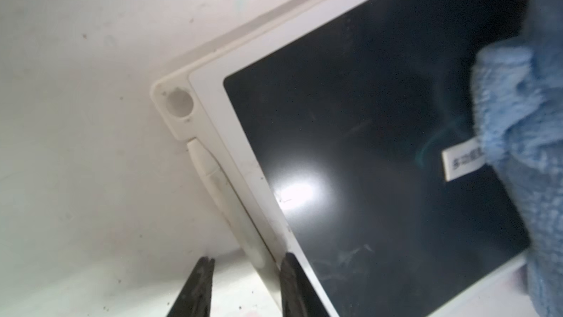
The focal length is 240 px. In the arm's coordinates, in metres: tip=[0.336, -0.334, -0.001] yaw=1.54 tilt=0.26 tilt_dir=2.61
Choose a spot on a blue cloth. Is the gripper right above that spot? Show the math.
Blue cloth: pixel (525, 69)
Spot straight below the gripper: (247, 265)
Gap right in the picture ≈ 0.103 m
Gap up in the picture ≈ 0.072 m
Picture right, in the arm's axes = (cos(yaw), sin(yaw)) = (cos(1.54), sin(1.54)) = (0.031, 1.000)
Picture up, in the arm's axes = (-sin(yaw), cos(yaw)) = (-1.000, 0.031)
Move = gap right * picture right + gap up * picture up = 0.103 * (0.031, 1.000) + 0.072 * (-1.000, 0.031) = (-0.069, 0.105) m
Target = tip + move = (0.336, -0.334) + (-0.069, 0.105) = (0.267, -0.229) m
Distance to move = sqrt((-0.069)^2 + 0.105^2) = 0.126 m
Lined up (within 0.02 m)? 0.126 >= 0.02, so no
